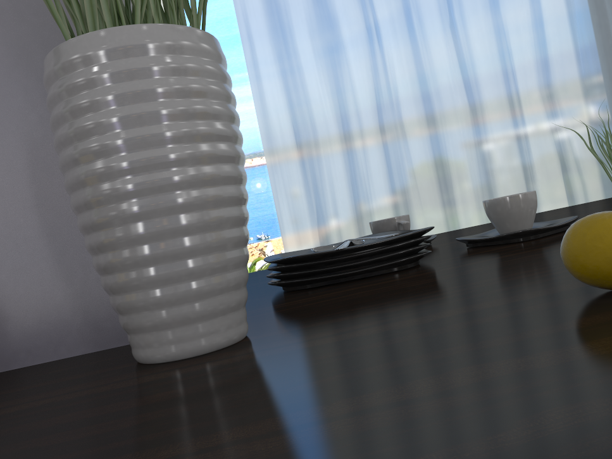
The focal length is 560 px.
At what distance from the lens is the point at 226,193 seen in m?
0.43

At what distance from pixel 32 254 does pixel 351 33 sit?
334 cm

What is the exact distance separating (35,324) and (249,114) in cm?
328

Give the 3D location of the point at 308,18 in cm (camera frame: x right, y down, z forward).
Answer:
(2, -133, 354)

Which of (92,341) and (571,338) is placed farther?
(92,341)

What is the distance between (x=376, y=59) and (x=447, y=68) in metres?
0.47

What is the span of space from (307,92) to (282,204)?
0.73m

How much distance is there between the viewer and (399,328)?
38 cm

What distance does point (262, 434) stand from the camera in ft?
0.75

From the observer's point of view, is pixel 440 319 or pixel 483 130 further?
pixel 483 130

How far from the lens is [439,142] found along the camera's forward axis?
3643 millimetres

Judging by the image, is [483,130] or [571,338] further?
[483,130]

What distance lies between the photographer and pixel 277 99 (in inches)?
139

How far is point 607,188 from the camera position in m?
3.68

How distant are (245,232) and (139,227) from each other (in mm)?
88

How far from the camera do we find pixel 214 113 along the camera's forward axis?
16.7 inches

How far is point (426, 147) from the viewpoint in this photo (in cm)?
358

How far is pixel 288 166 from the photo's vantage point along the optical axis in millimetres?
3533

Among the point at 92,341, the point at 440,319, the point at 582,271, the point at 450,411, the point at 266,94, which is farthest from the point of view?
the point at 266,94

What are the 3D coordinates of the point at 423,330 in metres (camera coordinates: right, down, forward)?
(0.07, 0.06, 0.36)

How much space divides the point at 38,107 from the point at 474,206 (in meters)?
3.34

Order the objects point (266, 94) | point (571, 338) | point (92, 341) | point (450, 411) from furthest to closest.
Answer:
point (266, 94), point (92, 341), point (571, 338), point (450, 411)

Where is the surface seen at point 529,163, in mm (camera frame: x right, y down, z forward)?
(1478, -440, 3708)
